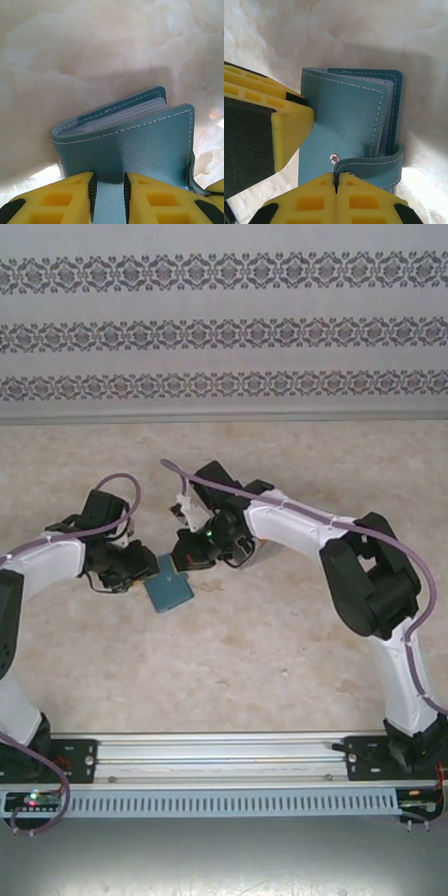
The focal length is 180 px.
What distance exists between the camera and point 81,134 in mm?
83

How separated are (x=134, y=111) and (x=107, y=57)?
1.30 inches

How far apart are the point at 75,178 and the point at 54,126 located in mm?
30

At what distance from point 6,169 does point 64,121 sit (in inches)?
1.44

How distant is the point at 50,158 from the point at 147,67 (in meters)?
0.078

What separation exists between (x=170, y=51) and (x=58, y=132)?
87 mm

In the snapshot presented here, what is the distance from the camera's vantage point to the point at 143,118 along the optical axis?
0.298 ft

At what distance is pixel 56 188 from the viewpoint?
0.232ft

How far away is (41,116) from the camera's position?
9.0 centimetres

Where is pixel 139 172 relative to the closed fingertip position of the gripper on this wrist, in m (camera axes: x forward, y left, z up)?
(0.007, -0.016, 0.002)

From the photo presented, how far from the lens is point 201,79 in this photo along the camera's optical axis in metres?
0.143

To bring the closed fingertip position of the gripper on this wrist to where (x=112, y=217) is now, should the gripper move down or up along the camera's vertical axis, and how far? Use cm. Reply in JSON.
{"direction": "down", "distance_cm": 2.6}

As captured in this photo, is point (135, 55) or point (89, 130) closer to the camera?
point (89, 130)

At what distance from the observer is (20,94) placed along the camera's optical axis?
0.272ft

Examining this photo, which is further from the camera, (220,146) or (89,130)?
(220,146)

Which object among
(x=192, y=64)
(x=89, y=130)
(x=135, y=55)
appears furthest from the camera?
(x=192, y=64)

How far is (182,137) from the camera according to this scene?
0.104 m

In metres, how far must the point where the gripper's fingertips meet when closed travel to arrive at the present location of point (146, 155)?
0.023

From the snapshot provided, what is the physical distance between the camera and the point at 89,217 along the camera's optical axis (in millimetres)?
83

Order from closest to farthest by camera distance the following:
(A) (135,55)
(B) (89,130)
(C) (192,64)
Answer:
1. (B) (89,130)
2. (A) (135,55)
3. (C) (192,64)

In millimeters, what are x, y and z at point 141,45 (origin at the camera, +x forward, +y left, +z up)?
(108, -18, 39)

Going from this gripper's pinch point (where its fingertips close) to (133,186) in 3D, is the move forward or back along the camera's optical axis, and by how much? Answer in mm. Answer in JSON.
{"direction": "back", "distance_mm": 20}

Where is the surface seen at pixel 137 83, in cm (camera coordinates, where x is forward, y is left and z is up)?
(11.4, -1.6, 1.7)

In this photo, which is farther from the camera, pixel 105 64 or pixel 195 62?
pixel 195 62

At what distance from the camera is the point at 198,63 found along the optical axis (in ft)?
0.447

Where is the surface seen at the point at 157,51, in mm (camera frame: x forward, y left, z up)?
(115, -28, 37)

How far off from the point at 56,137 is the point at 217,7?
0.459ft
